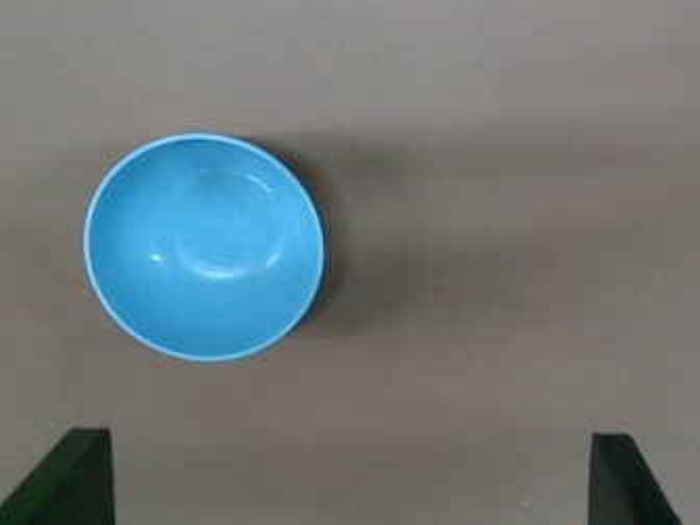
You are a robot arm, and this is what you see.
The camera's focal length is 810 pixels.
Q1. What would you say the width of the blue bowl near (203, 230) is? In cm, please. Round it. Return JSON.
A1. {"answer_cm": 13}

